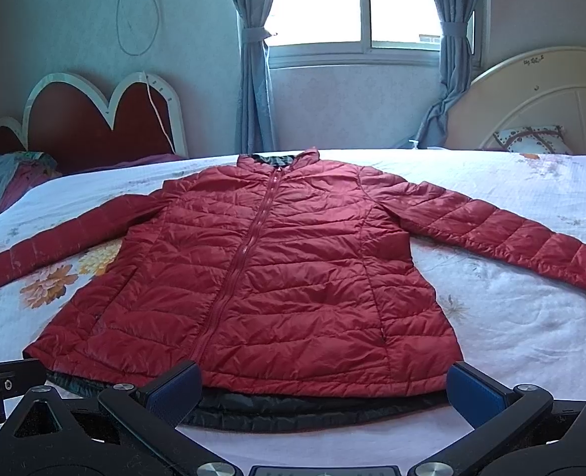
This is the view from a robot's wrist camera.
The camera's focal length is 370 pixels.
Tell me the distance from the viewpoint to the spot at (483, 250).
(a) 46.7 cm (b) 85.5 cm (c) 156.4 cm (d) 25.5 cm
a
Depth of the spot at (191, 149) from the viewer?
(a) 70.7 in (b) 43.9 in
a
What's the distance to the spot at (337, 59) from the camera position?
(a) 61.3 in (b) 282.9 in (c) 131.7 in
a
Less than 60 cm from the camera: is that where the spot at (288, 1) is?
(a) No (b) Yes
a
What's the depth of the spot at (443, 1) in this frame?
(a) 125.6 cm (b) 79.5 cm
a
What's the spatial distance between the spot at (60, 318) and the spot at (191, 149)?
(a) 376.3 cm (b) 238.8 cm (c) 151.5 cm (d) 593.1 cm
c
